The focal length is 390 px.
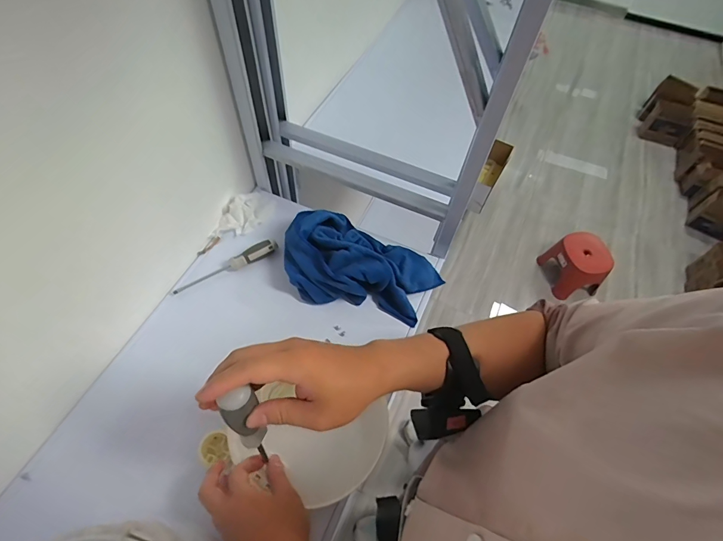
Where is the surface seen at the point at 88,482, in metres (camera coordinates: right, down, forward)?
(-0.359, 0.279, 0.510)

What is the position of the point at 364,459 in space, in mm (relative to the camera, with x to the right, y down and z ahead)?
(4, 244, 499)

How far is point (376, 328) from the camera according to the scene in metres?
0.649

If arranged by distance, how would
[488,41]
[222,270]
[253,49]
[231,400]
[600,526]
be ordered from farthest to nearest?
[222,270], [253,49], [488,41], [231,400], [600,526]

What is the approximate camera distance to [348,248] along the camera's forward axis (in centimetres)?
63.4

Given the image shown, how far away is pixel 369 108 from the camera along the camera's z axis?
2.220 feet

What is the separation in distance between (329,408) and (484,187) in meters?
1.595

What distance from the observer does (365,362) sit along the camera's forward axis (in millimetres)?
348

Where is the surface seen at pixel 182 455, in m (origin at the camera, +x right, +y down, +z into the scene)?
(-0.244, 0.252, 0.529)

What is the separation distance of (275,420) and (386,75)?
514 millimetres

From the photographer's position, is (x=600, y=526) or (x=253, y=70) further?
(x=253, y=70)

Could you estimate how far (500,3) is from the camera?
4.513 ft

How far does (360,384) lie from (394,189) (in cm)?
43.1

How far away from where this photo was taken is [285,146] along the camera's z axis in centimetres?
75.6

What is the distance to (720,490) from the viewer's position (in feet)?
0.582

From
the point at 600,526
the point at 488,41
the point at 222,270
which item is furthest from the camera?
the point at 222,270

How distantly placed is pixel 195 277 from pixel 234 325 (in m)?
0.120

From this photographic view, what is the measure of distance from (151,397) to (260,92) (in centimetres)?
51.2

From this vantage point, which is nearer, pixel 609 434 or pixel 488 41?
pixel 609 434

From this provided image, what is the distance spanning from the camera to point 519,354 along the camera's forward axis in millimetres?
386

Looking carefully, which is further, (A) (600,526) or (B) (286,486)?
(B) (286,486)

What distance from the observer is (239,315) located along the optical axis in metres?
0.641
